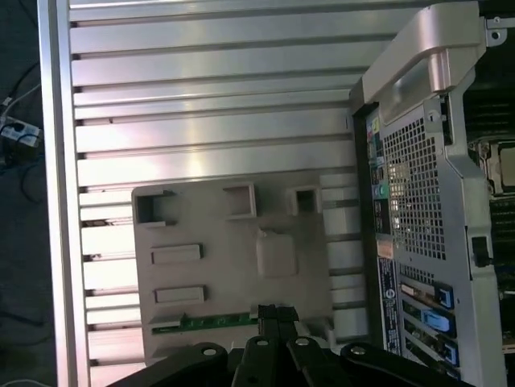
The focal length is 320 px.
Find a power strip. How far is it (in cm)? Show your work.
Location: (17, 129)
Opposite edges: (16, 140), (23, 122)
Span in the image = sqrt((23 - 16)^2 + (140 - 122)^2) = 19 px
Actual span: about 7.4 cm
Distance from the camera = focal length * actual span / span in the image = 320 * 7.4 / 19 = 124.6 cm
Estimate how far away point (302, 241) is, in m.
0.37
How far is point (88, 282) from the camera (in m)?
0.36
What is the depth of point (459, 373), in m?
0.23
